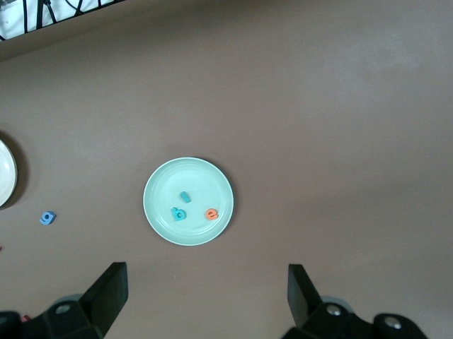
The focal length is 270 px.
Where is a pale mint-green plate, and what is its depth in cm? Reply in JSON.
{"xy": [192, 176], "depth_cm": 61.1}
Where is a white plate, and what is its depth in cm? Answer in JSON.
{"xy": [8, 169], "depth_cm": 61.3}
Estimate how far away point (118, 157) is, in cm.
62.1
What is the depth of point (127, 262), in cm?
64.8
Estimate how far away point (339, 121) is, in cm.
59.3
